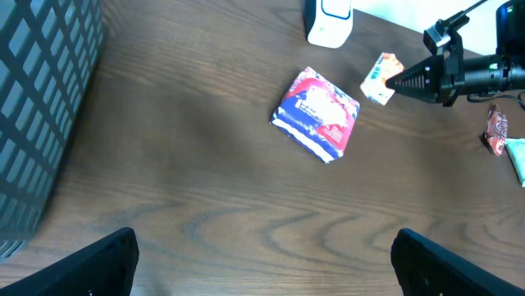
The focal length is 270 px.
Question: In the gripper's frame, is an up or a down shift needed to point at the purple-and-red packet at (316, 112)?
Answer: It's down in the gripper's frame.

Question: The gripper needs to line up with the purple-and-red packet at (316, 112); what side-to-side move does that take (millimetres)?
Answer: From here, 91 millimetres right.

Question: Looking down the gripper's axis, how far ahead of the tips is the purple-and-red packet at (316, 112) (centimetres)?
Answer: 37.4 centimetres in the pointing direction.

